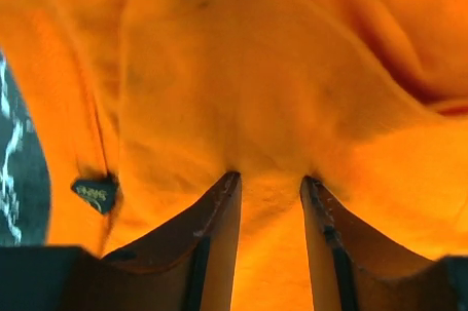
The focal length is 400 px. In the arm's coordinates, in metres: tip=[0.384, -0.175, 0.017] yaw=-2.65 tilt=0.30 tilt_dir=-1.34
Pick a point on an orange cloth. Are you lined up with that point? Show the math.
Orange cloth: pixel (187, 38)
Where the gripper would land: (272, 183)
Offset right in the picture: about -0.025 m
Offset up in the picture: about 0.058 m
Picture right, in the arm's axes = (cos(yaw), sin(yaw)) = (cos(-2.65), sin(-2.65)) = (-0.882, -0.472)
Picture up, in the arm's axes = (-sin(yaw), cos(yaw)) = (0.472, -0.882)
Move = offset right * picture right + offset up * picture up = -0.025 * (-0.882, -0.472) + 0.058 * (0.472, -0.882) = (0.049, -0.039) m
New position = tip + move = (0.384, -0.175) + (0.049, -0.039) = (0.433, -0.214) m
Distance to move = sqrt(0.049^2 + (-0.039)^2) = 0.063 m
Lined up (within 0.02 m)? 0.063 >= 0.02, so no
